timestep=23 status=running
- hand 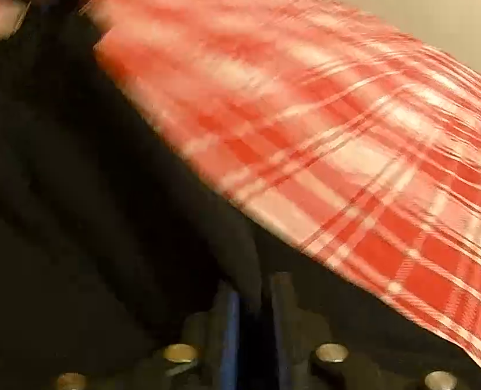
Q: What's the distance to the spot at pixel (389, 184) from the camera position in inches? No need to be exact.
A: 11 inches.
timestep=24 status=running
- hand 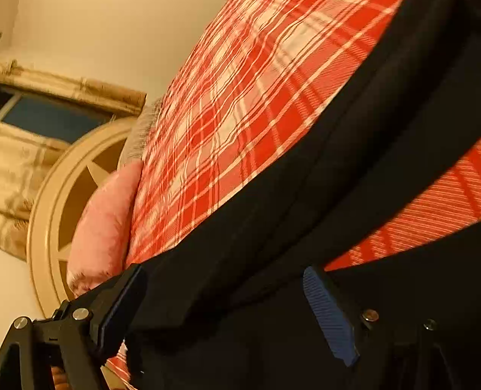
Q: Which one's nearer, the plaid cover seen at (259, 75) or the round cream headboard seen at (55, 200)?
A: The plaid cover.
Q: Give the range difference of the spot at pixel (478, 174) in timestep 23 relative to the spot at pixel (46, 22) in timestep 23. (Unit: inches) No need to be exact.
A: 5 inches.
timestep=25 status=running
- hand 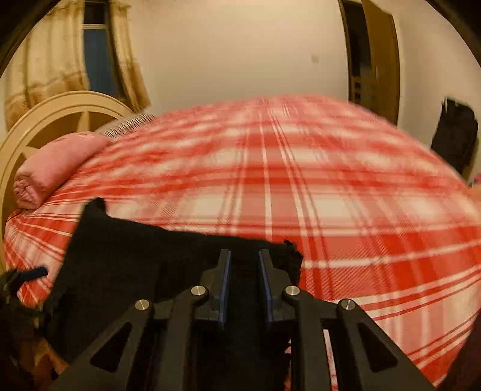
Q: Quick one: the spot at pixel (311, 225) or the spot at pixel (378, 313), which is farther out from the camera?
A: The spot at pixel (311, 225).
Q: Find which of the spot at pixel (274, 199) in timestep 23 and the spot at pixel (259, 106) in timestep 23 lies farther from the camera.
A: The spot at pixel (259, 106) in timestep 23.
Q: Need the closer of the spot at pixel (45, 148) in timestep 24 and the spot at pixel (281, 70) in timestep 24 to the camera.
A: The spot at pixel (281, 70) in timestep 24.
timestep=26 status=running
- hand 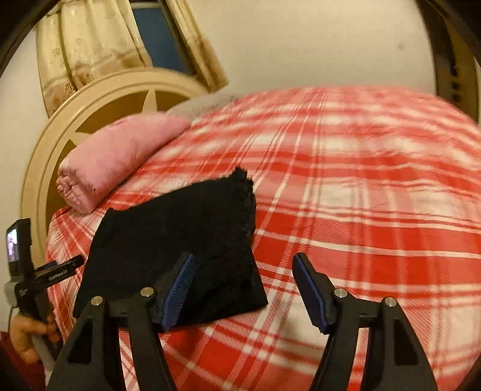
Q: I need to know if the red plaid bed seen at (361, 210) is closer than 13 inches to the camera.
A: Yes.
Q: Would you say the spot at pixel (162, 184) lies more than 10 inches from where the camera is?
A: Yes.
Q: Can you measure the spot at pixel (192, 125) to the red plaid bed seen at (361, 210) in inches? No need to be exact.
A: 32 inches.
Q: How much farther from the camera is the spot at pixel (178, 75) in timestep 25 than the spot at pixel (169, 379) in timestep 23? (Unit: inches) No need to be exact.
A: 58 inches.
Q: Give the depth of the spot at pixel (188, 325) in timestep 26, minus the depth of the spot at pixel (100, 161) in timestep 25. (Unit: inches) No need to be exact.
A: -18 inches.
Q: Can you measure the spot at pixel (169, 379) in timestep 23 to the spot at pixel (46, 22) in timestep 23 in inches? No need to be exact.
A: 10 inches.
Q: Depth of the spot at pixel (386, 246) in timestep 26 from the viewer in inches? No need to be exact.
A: 6 inches.
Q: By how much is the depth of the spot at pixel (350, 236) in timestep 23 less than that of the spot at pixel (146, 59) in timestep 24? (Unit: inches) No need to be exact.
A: 51 inches.
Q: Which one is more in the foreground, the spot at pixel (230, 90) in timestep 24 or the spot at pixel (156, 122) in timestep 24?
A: The spot at pixel (230, 90) in timestep 24.
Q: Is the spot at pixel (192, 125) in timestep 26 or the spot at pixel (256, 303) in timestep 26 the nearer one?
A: The spot at pixel (256, 303) in timestep 26.
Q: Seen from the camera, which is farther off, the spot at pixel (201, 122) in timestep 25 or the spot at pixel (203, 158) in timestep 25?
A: The spot at pixel (201, 122) in timestep 25.
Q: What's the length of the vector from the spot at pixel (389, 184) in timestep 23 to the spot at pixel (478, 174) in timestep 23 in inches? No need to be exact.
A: 6 inches.
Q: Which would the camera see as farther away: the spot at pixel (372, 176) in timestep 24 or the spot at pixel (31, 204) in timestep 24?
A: The spot at pixel (31, 204) in timestep 24.
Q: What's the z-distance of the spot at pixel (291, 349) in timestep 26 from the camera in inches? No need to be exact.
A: 5 inches.
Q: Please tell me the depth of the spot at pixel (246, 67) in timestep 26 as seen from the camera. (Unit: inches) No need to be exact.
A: 54 inches.
